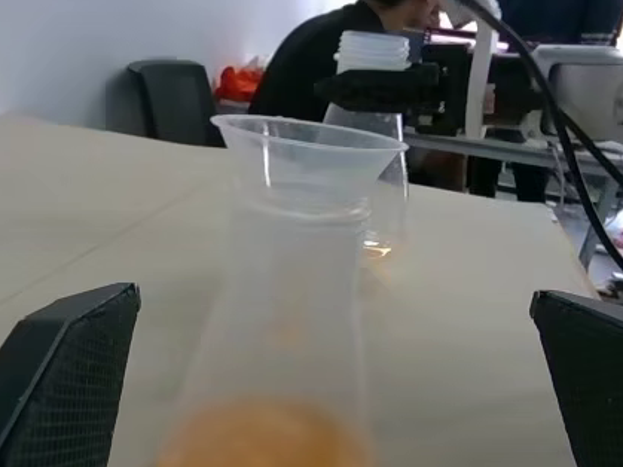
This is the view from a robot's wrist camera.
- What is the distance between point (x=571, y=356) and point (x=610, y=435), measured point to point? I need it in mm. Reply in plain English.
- Roughly 16 mm in a straight line.
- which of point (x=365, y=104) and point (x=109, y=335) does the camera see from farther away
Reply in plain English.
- My answer is point (x=365, y=104).
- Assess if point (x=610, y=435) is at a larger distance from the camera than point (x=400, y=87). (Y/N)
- N
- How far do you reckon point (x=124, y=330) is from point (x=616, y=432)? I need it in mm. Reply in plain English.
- Just about 72 mm.
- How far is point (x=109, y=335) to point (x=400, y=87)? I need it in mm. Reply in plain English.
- About 306 mm.
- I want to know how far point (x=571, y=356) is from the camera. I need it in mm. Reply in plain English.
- That's 89 mm.
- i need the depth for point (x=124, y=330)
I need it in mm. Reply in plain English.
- 92 mm, roughly.
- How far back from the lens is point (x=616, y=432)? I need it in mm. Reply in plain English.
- That's 74 mm.
